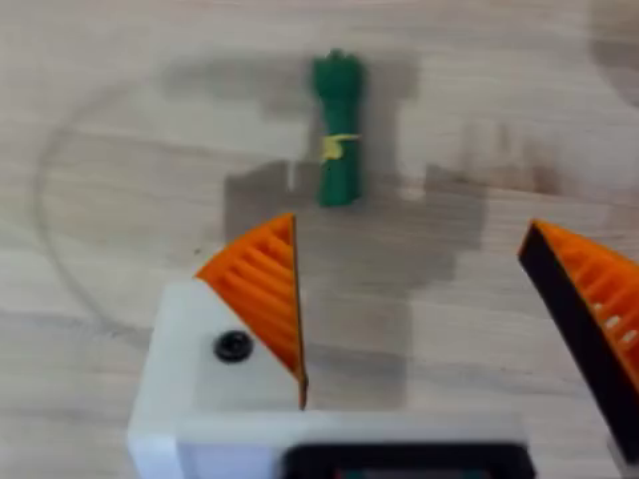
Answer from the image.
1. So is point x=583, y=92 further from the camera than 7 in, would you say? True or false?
True
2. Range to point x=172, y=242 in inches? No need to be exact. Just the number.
13
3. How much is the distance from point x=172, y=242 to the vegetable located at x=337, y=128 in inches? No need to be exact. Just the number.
6
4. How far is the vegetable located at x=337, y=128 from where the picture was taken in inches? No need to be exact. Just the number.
13
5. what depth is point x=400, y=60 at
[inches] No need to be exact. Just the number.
14
